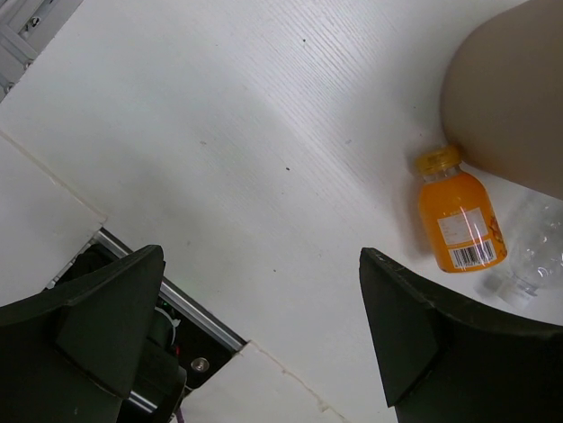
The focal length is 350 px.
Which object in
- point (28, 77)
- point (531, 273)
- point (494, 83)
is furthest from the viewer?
point (531, 273)

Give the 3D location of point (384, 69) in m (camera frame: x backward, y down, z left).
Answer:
(-0.340, -0.135, -0.098)

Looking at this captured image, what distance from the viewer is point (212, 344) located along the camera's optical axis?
400 mm

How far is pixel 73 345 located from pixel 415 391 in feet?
0.286

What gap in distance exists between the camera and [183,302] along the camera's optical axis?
1.261 feet

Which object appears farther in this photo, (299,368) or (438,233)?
(299,368)

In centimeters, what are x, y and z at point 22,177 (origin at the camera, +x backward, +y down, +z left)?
(-32.8, -3.2, 24.8)

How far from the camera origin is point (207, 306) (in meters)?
0.389

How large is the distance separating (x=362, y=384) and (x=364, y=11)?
419 millimetres

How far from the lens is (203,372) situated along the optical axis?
16.00 inches

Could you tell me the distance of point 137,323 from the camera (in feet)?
0.398

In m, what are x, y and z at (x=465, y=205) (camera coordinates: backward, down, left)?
(-0.323, -0.005, -0.167)

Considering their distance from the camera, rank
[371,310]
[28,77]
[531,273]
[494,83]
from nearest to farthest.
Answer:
[371,310] < [494,83] < [28,77] < [531,273]

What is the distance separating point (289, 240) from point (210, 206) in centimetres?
9.1

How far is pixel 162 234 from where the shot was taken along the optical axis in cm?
36.2

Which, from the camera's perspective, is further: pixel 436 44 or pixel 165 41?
pixel 436 44

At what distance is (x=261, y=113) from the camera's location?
13.36 inches

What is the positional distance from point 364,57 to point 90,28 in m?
0.249

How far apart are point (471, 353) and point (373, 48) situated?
1.071ft

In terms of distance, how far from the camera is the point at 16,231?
0.341m

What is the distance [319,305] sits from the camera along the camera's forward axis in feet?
1.327

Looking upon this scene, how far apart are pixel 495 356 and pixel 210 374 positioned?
0.407m
